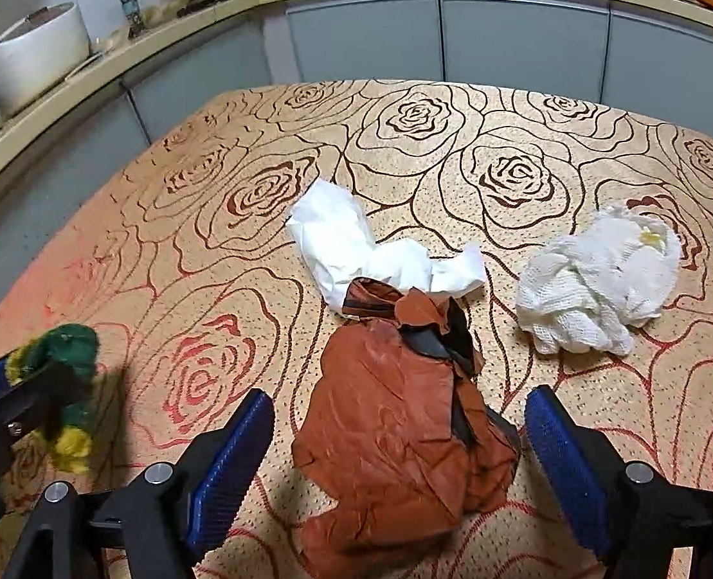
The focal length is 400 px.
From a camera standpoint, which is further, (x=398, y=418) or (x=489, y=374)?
(x=489, y=374)

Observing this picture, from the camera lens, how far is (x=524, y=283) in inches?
5.43

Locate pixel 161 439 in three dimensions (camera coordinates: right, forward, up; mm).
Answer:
(-90, 155, -67)

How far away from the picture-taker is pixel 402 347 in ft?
0.355

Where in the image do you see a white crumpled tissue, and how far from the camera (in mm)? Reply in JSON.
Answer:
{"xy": [596, 283], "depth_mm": 125}

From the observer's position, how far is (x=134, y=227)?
0.920ft

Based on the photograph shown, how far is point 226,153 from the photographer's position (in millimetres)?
327

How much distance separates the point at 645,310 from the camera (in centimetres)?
13.1

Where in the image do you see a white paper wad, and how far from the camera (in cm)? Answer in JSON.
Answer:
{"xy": [339, 238], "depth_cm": 16.7}

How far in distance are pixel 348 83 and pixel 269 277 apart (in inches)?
11.02

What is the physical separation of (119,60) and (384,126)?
504 millimetres

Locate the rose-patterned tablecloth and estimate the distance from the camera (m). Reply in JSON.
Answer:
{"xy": [224, 180], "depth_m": 0.293}

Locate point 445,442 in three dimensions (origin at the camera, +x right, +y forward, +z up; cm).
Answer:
(2.1, 9.1, -3.8)

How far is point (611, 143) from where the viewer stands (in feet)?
0.813

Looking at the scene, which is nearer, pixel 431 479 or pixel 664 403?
pixel 431 479

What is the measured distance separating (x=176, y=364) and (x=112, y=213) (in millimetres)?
210

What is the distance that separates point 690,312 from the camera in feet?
0.469

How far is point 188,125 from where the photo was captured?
0.413 meters

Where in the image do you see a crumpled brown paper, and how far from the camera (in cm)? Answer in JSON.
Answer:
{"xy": [391, 450], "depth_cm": 9.4}
